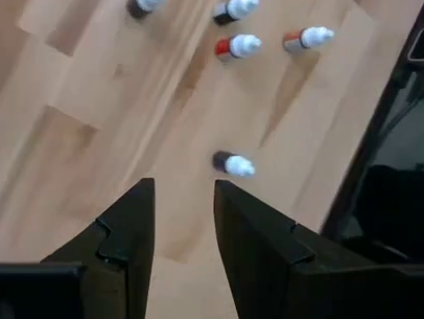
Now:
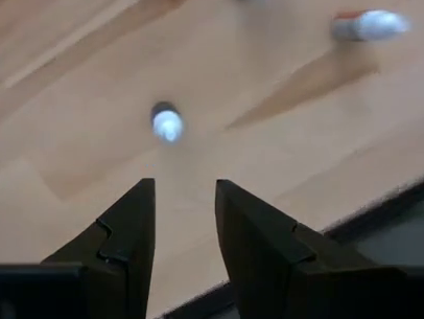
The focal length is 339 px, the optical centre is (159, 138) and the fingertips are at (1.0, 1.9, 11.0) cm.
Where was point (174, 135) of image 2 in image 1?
[252, 169]
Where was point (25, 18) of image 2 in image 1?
[104, 154]
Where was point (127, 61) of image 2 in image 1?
[182, 140]
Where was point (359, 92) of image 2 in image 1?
[318, 74]
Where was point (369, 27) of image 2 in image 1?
[312, 40]
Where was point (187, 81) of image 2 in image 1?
[224, 129]
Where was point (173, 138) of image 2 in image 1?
[254, 171]
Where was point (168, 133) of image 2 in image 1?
[248, 169]
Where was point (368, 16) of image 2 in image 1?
[307, 34]
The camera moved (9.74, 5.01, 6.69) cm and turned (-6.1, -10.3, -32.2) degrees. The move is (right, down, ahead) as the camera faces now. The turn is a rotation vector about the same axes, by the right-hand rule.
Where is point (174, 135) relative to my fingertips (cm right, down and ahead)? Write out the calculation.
Match in image 1: (252, 169)
Lens distortion: small
Corrected for the turn = (252, 169) rotated by (6.1, 10.3, 32.2) degrees = (294, 200)
Shift in x = 294 - 174 = 120 px
Pixels from centre = 294 - 159 = 135 px
Depth = (focal length · move right - pixels from centre · move ahead) / shift = (339 · 9.74 - 135 · 6.69) / 120 = (3301.86 - 903.15) / 120 = 2398.71 / 120 = 20.0 cm
Right of the camera = (x - centre x) · depth / focal length = (174 - 159) · 20.0 / 339 = 0.9 cm
Down from the camera = (y - centre y) · depth / focal length = (135 - 138) · 20.0 / 339 = -0.2 cm
From the fingertips = (right, down, depth) - fingertips = (0.9, -0.2, 20.0) - (1.0, 1.9, 11.0) = (-0.1, -2.1, 9.0) cm
If I closed now, would that point be between the fingertips? no
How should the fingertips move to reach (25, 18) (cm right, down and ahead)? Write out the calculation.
Match in image 1: (104, 154)
Lens distortion: small
Corrected for the turn = (104, 154) rotated by (6.1, 10.3, 32.2) degrees = (172, 105)
Shift in x = 172 - 25 = 147 px
Pixels from centre = 172 - 159 = 13 px
Depth = (focal length · move right - pixels from centre · move ahead) / shift = (339 · 9.74 - 13 · 6.69) / 147 = (3301.86 - 86.97) / 147 = 3214.89 / 147 = 21.9 cm
Right of the camera = (x - centre x) · depth / focal length = (25 - 159) · 21.9 / 339 = -8.7 cm
Down from the camera = (y - centre y) · depth / focal length = (18 - 138) · 21.9 / 339 = -7.8 cm
From the fingertips = (right, down, depth) - fingertips = (-8.7, -7.8, 21.9) - (1.0, 1.9, 11.0) = (-9.7, -9.7, 10.9) cm
If I closed now, would that point be between the fingertips? no
